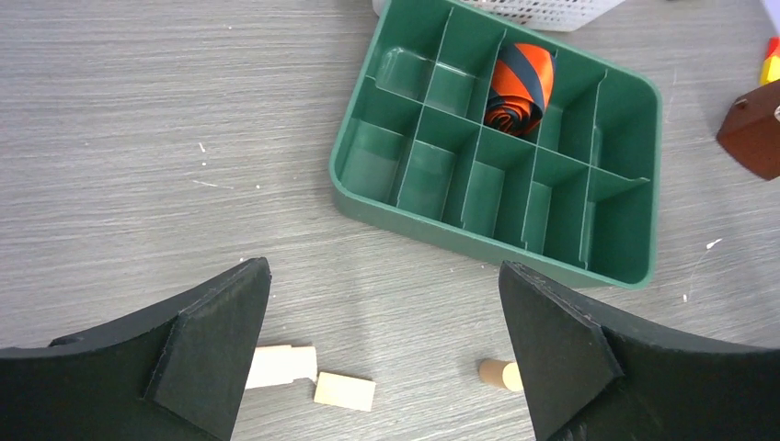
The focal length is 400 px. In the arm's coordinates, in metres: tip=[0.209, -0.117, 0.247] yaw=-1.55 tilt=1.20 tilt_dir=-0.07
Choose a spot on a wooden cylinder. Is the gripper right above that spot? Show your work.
Wooden cylinder: pixel (499, 372)
Where the gripper would land: (330, 318)
Offset right in the picture ≈ 0.145 m
Offset up in the picture ≈ -0.047 m
Picture right, in the arm's axes = (cos(yaw), sin(yaw)) = (cos(-1.55), sin(-1.55)) = (0.021, -1.000)
Picture up, in the arm's axes = (-sin(yaw), cos(yaw)) = (1.000, 0.021)
Move = offset right × picture right + offset up × picture up = 0.145 × (0.021, -1.000) + (-0.047) × (1.000, 0.021) = (-0.044, -0.146) m
Goal = tip + move = (0.209, -0.117) + (-0.044, -0.146) = (0.165, -0.263) m
Distance to move = √((-0.044)² + (-0.146)²) = 0.152 m
Lined up (within 0.02 m)? 0.152 ≥ 0.02, so no
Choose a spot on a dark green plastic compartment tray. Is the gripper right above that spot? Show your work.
Dark green plastic compartment tray: pixel (540, 199)
Where the gripper would land: (330, 318)
Offset right in the picture ≈ 0.227 m
Offset up in the picture ≈ 0.132 m
Picture right, in the arm's axes = (cos(yaw), sin(yaw)) = (cos(-1.55), sin(-1.55)) = (0.021, -1.000)
Picture up, in the arm's axes = (-sin(yaw), cos(yaw)) = (1.000, 0.021)
Move = offset right × picture right + offset up × picture up = 0.227 × (0.021, -1.000) + 0.132 × (1.000, 0.021) = (0.137, -0.224) m
Goal = tip + move = (0.209, -0.117) + (0.137, -0.224) = (0.346, -0.341) m
Distance to move = √(0.137² + (-0.224)²) = 0.263 m
Lined up (within 0.02 m)? 0.263 ≥ 0.02, so no
